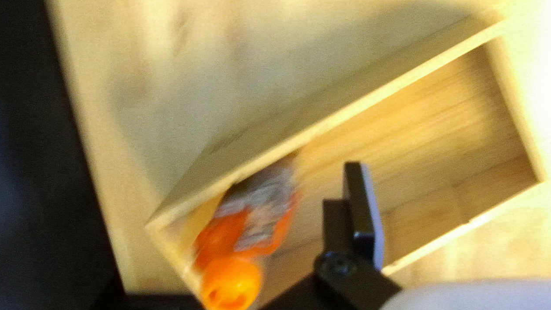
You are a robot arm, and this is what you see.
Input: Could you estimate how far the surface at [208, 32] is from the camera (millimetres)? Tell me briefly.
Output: From where the picture was taken, the surface at [208, 32] is about 372 millimetres away.
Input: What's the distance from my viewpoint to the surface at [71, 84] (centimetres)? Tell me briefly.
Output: Relative to the camera, the surface at [71, 84] sits at a depth of 41.3 centimetres.
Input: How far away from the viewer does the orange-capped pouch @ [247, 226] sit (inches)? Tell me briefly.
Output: The distance from the camera to the orange-capped pouch @ [247, 226] is 11.0 inches.
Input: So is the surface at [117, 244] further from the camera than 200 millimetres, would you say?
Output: Yes
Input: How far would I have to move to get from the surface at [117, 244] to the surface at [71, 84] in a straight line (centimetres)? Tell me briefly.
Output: The distance separating the surface at [117, 244] and the surface at [71, 84] is roughly 16.8 centimetres.
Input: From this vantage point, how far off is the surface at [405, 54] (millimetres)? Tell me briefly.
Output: The distance from the camera to the surface at [405, 54] is 330 millimetres.
